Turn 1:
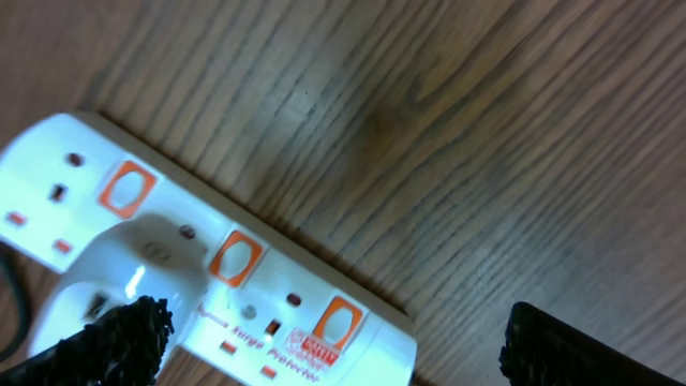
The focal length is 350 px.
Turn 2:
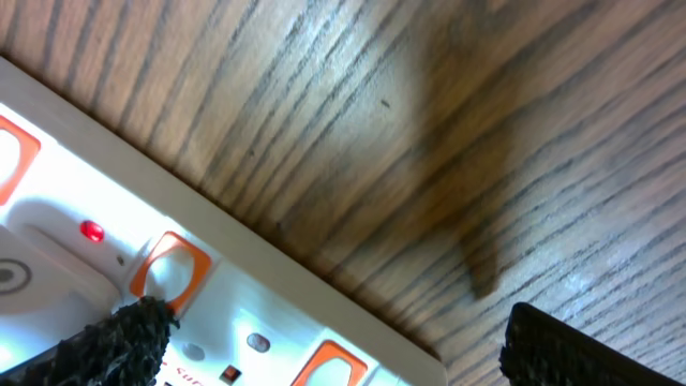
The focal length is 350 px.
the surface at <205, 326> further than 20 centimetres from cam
No
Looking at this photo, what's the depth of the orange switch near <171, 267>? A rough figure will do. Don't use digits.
Nine centimetres
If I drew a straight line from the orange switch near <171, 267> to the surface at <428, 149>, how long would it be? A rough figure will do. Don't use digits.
Eight centimetres
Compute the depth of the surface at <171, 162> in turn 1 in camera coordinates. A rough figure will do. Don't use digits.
Sixteen centimetres
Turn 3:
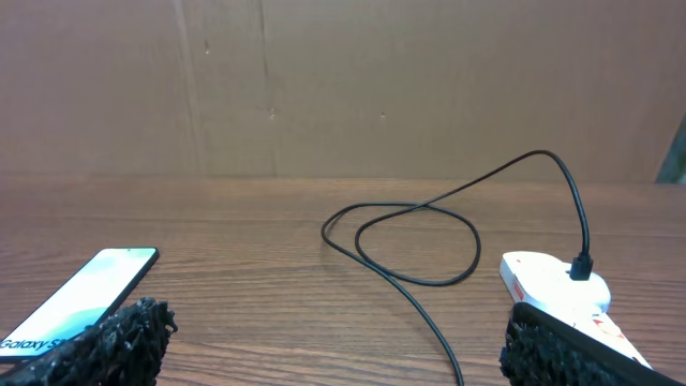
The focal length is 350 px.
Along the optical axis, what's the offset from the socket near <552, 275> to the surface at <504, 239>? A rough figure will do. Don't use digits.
Fourteen centimetres
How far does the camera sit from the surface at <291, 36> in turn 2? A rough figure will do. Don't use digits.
Nine centimetres
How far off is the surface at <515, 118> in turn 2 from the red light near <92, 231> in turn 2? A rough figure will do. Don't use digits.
Eleven centimetres
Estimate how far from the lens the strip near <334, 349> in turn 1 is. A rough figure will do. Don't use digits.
Sixteen centimetres
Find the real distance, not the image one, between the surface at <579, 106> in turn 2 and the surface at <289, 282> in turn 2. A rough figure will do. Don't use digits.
Nine centimetres
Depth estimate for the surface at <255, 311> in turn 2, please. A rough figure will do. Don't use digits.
Ten centimetres
